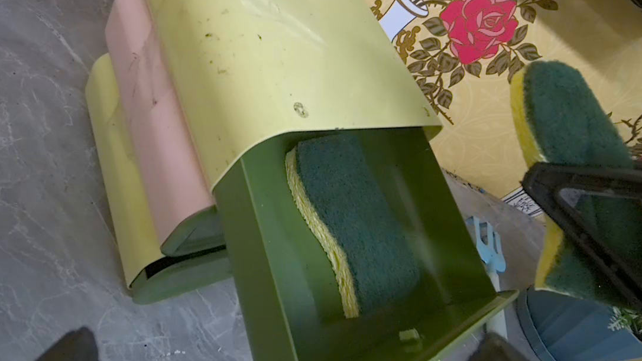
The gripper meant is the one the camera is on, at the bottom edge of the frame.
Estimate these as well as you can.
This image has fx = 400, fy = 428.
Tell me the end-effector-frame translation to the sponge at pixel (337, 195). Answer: right: 42 mm, down: 70 mm and forward: 158 mm
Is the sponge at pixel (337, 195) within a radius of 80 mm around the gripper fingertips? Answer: nope
